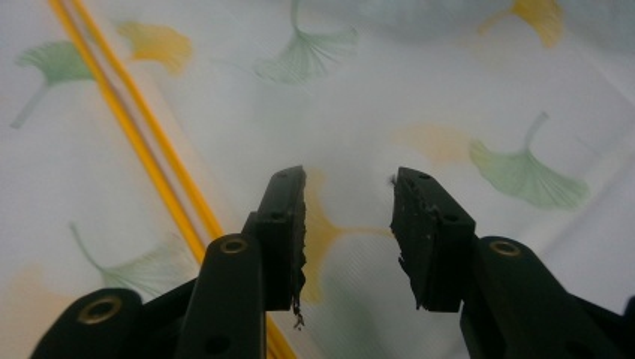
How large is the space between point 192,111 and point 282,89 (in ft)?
0.165

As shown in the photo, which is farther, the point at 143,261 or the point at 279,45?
the point at 279,45

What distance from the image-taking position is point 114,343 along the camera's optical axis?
5.0 cm

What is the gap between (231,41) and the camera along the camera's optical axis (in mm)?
196

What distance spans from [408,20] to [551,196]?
5.37 inches

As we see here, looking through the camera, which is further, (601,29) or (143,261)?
(601,29)

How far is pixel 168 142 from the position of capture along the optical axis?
0.165 m

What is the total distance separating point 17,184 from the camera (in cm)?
15.0

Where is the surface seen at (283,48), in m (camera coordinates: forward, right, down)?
(0.195, -0.019, -0.079)

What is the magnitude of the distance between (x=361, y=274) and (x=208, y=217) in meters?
0.074

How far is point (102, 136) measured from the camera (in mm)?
164

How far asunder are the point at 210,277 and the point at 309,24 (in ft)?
0.600

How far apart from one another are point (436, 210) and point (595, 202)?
147 mm

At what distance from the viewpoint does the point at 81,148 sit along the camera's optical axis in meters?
0.160

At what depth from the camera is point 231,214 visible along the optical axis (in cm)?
15.0

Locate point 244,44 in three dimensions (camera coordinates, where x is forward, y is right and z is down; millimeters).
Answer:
(195, -43, -82)

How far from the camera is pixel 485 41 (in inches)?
8.18

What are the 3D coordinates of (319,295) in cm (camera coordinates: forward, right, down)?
(13.8, 0.2, 4.9)

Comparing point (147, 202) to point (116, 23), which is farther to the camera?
point (116, 23)

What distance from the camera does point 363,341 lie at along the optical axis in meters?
0.131

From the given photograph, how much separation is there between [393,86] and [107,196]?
160 millimetres

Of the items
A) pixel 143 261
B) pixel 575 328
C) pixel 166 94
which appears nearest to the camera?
pixel 575 328

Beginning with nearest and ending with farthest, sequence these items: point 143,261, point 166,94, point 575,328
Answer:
point 575,328
point 143,261
point 166,94
